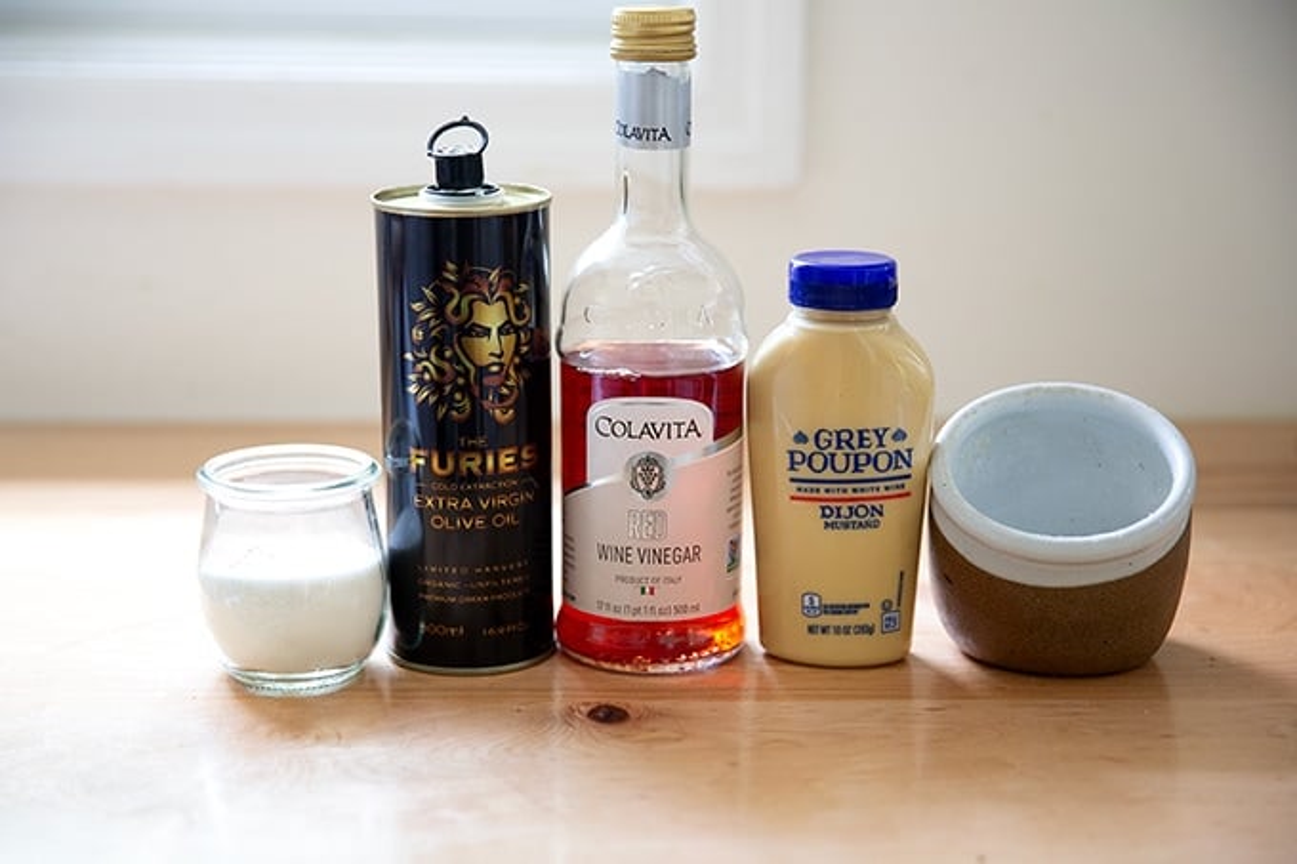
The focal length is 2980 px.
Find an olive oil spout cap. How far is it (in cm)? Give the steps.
Pixel: (458, 161)
Edges: (458, 121), (460, 195)
Span in pixels = √((460 − 458)² + (195 − 121)²) = 74 px
Actual span ≈ 2.7 cm
Distance from the camera = focal length × actual span ÷ span in pixels = 2980 × 2.7 ÷ 74 = 108.7 cm
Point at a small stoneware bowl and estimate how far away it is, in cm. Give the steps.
Pixel: (1059, 529)
Edges: (1055, 674), (1063, 384)
Span in pixels = √((1063 − 1055)² + (674 − 384)²) = 290 px
Actual span ≈ 10.7 cm
Distance from the camera = focal length × actual span ÷ span in pixels = 2980 × 10.7 ÷ 290 = 110.0 cm
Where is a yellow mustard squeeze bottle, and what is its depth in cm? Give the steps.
Pixel: (840, 464)
Edges: (836, 662), (844, 250)
Span in pixels = √((844 − 836)² + (662 − 250)²) = 412 px
Actual span ≈ 15.1 cm
Distance from the camera = focal length × actual span ÷ span in pixels = 2980 × 15.1 ÷ 412 = 109.2 cm
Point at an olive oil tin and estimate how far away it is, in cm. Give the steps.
Pixel: (468, 414)
Edges: (460, 121), (472, 670)
Span in pixels = √((472 − 460)² + (670 − 121)²) = 549 px
Actual span ≈ 19.9 cm
Distance from the camera = focal length × actual span ÷ span in pixels = 2980 × 19.9 ÷ 549 = 108.0 cm
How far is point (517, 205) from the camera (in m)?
1.067
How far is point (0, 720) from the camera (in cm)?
105.3
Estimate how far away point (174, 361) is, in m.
1.428
